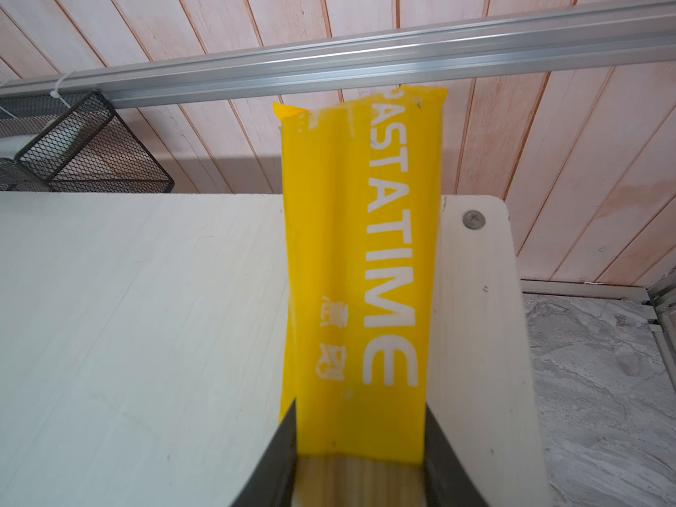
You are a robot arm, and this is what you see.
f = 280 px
The gripper tips — how far from the yellow PASTATIME bag at x=360, y=148? -> 80 mm.
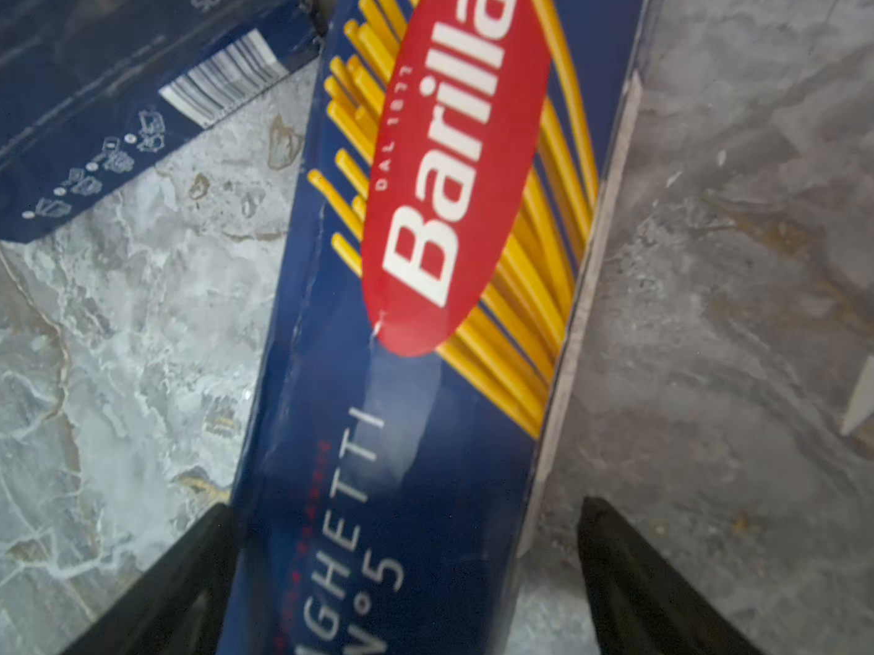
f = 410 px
The gripper tips — how far from the spaghetti box at x=41, y=52? -> 132 mm.
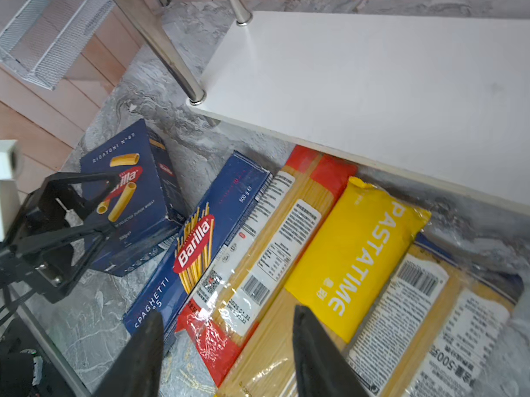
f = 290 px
The gripper tips — how far from the wide dark blue rigatoni box at x=144, y=205? -> 329 mm.
